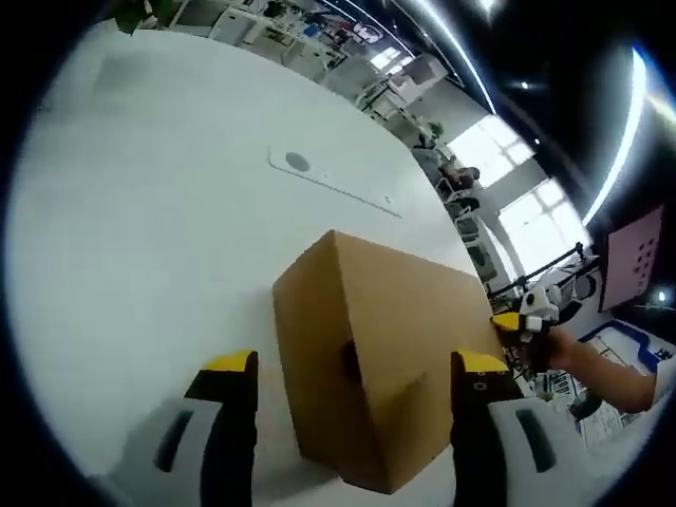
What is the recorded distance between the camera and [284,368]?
0.153 meters

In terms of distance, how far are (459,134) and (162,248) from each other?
6284 mm

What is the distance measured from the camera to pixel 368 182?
1.439 ft

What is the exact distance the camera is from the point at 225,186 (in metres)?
0.201

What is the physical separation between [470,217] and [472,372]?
8.622ft

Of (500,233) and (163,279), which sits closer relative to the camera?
(163,279)

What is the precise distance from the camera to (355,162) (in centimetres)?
45.4

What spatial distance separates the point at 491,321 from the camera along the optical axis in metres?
0.269

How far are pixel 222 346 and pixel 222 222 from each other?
0.370 feet

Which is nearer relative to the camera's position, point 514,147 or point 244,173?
point 244,173

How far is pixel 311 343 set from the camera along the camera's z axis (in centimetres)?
13.3

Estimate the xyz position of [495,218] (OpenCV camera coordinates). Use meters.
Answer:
(3.196, -0.867, 4.119)

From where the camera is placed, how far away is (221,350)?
0.437ft

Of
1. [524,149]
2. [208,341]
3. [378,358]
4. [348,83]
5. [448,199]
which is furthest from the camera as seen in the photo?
[524,149]

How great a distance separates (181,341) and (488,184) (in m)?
5.608

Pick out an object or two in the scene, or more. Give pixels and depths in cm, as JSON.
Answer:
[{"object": "box", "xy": [370, 359], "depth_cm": 10.3}, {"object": "white desk", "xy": [158, 244], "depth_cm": 13.0}]

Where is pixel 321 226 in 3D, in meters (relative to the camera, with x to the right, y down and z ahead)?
(-0.036, -0.038, 0.275)

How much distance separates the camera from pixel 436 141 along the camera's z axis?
13.328ft
